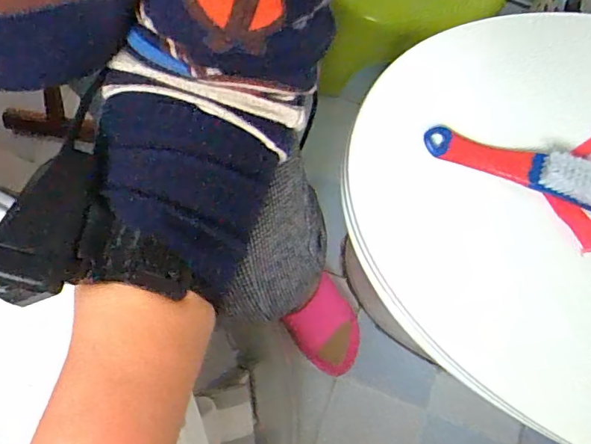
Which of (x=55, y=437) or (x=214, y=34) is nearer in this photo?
(x=55, y=437)

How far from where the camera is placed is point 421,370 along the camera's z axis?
768 mm

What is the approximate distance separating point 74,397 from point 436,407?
26.99 inches

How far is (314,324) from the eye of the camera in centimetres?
74.8

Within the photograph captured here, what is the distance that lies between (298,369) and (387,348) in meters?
0.148

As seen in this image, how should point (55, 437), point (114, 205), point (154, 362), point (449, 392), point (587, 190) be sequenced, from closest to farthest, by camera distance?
point (55, 437)
point (154, 362)
point (114, 205)
point (587, 190)
point (449, 392)

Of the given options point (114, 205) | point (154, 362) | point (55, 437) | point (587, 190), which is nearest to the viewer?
point (55, 437)

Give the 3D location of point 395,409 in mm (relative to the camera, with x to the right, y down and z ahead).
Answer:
(157, 295, 771)

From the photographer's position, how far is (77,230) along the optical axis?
210mm

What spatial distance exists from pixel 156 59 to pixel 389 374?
26.16 inches

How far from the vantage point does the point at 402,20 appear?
29.34 inches

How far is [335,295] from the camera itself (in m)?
0.744

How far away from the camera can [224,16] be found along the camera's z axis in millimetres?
203

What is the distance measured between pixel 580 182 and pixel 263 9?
27.8 cm

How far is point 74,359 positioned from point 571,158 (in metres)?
0.355

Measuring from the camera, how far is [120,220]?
21.8cm

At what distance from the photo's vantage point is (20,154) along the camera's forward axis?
0.800m

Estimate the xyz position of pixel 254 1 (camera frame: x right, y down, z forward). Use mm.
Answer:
(-17, -91, 198)

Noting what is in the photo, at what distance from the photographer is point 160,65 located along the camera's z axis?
0.232 m

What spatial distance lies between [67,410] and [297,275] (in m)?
0.191

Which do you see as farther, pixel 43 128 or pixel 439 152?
pixel 43 128

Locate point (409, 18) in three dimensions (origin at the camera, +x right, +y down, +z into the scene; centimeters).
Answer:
(17.0, -30.6, 73.7)
